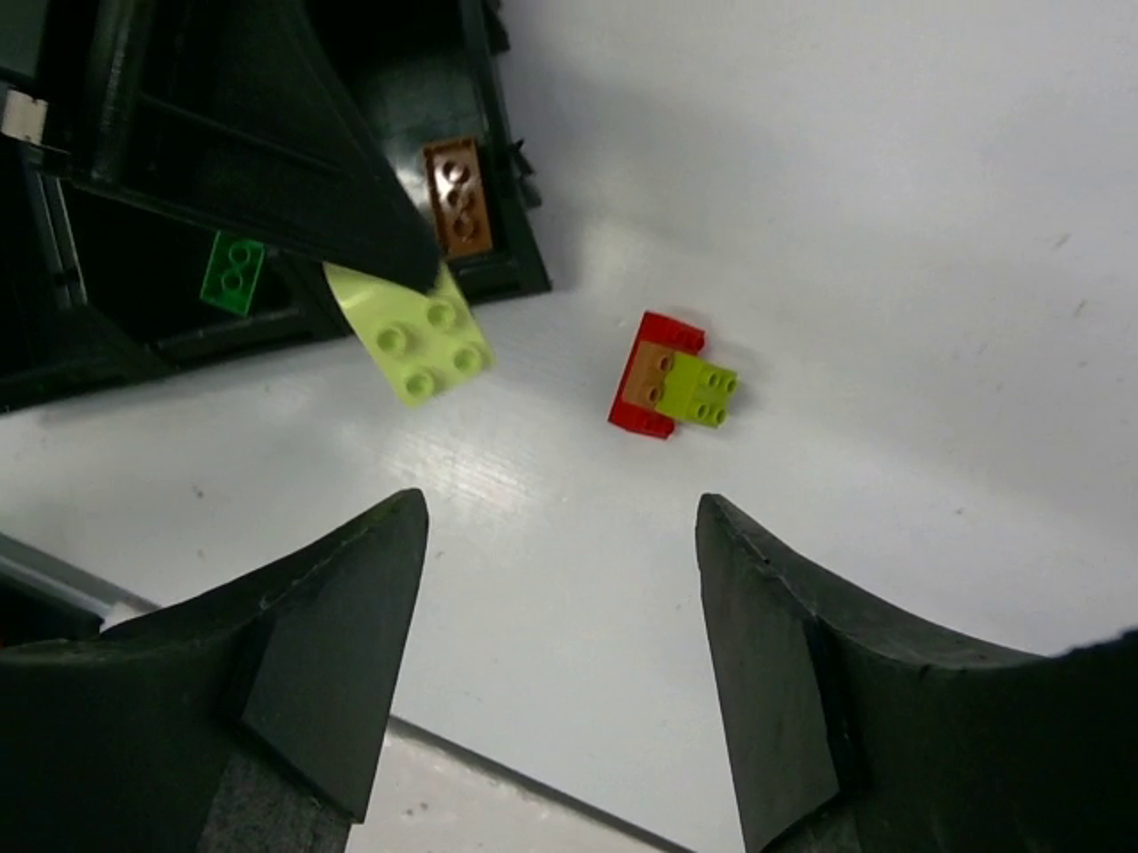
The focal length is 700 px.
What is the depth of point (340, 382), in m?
0.423
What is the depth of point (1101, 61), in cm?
34.9
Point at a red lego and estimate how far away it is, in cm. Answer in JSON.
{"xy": [662, 329], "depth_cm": 36.1}
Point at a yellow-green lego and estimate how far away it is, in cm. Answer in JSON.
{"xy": [424, 342], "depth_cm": 20.3}
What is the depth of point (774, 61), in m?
0.372
